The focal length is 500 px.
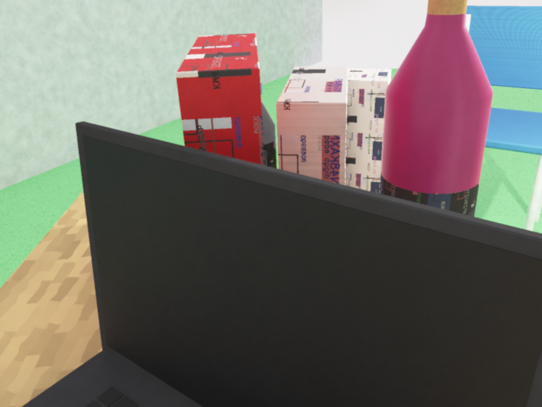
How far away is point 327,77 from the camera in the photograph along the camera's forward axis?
0.545 m

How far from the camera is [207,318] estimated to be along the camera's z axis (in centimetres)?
36.5

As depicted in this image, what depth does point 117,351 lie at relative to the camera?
1.511 feet

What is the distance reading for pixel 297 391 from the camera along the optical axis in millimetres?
329

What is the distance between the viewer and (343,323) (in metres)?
0.289

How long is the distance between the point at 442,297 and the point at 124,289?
0.275 metres

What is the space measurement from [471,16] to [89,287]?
6.157 feet

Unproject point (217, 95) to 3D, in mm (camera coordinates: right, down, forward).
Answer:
(-37, -76, 352)

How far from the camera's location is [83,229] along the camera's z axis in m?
0.722

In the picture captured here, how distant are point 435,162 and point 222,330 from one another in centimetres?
21.9

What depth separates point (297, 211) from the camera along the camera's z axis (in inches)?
11.28

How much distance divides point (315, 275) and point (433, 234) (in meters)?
0.078

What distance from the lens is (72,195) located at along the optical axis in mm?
2559

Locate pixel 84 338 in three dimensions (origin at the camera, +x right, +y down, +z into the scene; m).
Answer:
(-0.191, 0.138, 0.511)

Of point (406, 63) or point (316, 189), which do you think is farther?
point (406, 63)

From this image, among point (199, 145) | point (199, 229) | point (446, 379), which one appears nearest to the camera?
point (446, 379)

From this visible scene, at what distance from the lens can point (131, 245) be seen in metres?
0.399

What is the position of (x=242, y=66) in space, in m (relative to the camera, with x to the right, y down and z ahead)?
(-0.020, -0.097, 0.353)

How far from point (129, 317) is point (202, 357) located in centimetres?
8.8

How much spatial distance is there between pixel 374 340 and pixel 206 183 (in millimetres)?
142

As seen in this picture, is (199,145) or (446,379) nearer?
(446,379)

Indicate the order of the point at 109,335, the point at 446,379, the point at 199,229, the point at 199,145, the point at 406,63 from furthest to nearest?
the point at 109,335
the point at 406,63
the point at 199,145
the point at 199,229
the point at 446,379
